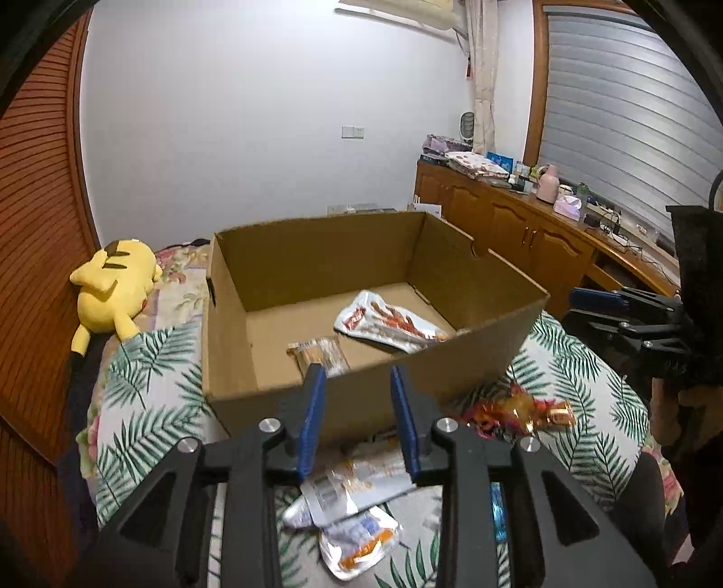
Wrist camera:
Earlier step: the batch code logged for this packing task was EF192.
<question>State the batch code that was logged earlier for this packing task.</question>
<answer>The batch code logged earlier was EF192.</answer>
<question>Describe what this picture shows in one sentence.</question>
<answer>A gripper with blue-tipped jaws faces an open container holding packaged items, with more packets lying on a leaf-patterned cloth in a bedroom-like space.</answer>
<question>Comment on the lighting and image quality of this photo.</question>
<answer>The room is evenly lit and mostly clear, with dark, rounded corners from the wide lens.</answer>
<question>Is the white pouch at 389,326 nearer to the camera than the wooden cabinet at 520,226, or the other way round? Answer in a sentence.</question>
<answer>Pretty sure it's the white pouch.</answer>
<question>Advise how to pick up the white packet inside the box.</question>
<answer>Grip an edge gently, without squeezing hard.</answer>
